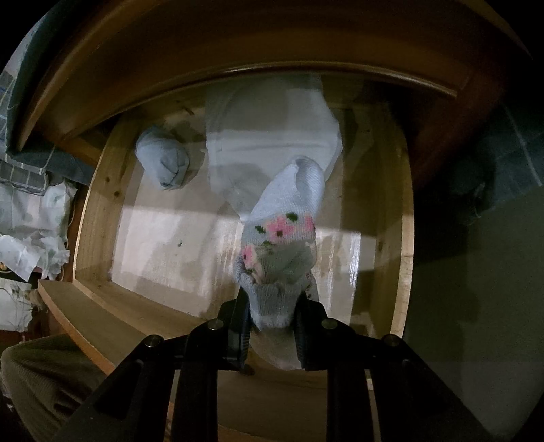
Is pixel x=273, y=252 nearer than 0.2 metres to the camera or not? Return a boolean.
true
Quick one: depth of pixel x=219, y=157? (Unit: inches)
8.1 inches
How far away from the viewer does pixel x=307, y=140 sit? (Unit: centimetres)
18.5 centimetres
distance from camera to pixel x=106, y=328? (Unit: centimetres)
13.7 centimetres
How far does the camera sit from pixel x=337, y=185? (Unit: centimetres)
21.6 centimetres
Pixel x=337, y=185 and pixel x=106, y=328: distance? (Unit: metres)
0.281 metres
